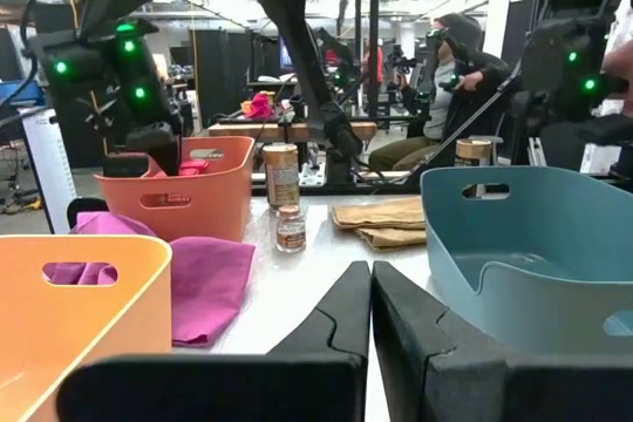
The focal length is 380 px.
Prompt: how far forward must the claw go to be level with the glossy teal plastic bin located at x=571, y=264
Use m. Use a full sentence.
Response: The fingertips would come level with the glossy teal plastic bin located at x=571, y=264 after a forward move of 0.294m.

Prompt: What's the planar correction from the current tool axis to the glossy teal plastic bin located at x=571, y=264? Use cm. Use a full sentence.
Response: The alignment correction needed for the glossy teal plastic bin located at x=571, y=264 in the tool frame is 25.8cm to the right and 14.7cm down.

